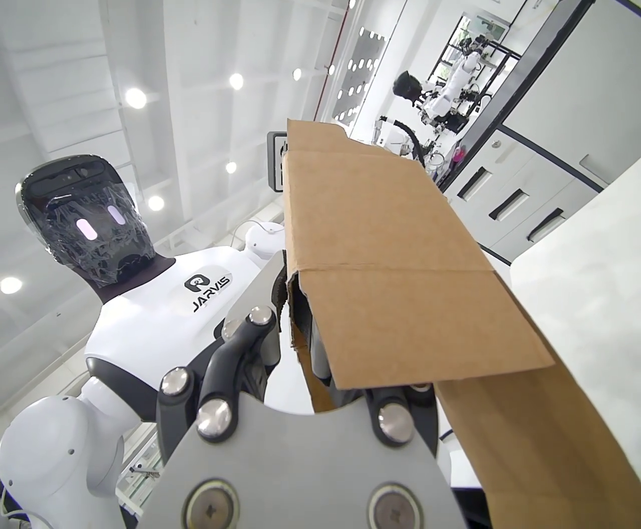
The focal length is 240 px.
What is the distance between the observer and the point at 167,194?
4146 mm

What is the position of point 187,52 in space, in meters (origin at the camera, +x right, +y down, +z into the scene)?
(-1.739, -2.998, 3.338)

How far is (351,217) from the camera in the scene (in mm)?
103

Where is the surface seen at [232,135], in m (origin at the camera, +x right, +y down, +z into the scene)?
(-1.517, -2.452, 4.753)

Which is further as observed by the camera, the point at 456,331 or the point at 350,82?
the point at 350,82

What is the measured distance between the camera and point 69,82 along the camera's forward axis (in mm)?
2321

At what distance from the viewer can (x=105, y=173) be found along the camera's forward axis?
0.395 meters

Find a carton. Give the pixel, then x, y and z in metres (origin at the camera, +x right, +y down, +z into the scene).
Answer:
(370, 241), at (0.025, -0.007, 0.096)

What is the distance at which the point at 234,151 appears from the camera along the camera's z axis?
498.1cm

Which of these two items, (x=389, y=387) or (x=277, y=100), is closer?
(x=389, y=387)

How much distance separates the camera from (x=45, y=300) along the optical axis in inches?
126.94

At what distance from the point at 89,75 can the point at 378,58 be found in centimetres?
591.4

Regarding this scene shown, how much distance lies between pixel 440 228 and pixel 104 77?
400.6 cm

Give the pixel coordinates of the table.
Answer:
(576, 281)

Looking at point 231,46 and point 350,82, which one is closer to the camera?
point 231,46

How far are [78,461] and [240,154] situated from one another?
18.421 ft

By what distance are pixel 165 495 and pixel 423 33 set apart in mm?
7522

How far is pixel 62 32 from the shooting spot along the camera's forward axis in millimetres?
2068

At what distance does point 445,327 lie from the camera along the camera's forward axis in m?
0.077
